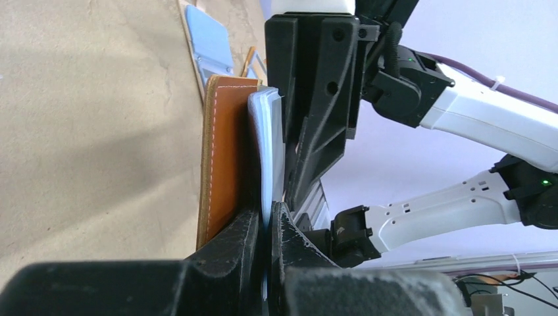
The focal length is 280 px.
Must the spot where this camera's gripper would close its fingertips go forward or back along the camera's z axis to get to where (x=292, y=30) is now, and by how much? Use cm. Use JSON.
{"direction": "forward", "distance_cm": 3.3}

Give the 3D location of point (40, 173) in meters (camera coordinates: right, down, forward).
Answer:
(-0.156, 0.008, 0.179)

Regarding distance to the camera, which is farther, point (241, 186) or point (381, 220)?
point (381, 220)

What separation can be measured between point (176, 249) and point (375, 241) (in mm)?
306

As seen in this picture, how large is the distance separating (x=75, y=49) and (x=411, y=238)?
0.466 meters

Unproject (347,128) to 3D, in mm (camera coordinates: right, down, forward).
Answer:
(50, -25, 219)

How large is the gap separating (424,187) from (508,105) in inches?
18.57

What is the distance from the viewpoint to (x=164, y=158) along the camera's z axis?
28.1 centimetres

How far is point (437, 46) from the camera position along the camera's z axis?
634 mm

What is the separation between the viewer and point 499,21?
1.931 feet

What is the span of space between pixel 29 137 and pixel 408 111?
0.299 metres

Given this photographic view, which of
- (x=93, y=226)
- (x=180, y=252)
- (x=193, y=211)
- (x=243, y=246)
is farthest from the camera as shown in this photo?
(x=193, y=211)

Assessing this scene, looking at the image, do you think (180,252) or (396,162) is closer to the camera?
(180,252)

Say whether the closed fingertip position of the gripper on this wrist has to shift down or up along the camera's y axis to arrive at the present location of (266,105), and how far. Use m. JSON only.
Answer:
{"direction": "up", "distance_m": 0.045}

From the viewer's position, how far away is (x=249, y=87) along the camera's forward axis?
0.120 m

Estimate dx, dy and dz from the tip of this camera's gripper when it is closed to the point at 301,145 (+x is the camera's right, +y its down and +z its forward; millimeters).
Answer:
(20, -34, 31)

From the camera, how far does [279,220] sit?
10.9cm

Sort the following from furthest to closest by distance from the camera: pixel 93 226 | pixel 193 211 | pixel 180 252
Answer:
pixel 193 211 → pixel 180 252 → pixel 93 226

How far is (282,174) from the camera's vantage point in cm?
16.9

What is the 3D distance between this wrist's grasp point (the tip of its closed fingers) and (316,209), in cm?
57.6

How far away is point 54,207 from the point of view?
0.599 ft

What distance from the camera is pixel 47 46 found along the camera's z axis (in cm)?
20.0

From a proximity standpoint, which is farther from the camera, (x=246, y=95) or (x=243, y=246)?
(x=246, y=95)

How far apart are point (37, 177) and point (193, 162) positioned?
0.154 m

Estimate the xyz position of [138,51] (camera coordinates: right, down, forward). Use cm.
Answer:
(-14.5, -10.9, 28.0)

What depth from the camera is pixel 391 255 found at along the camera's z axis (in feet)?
2.508

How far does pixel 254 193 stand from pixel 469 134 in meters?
0.278
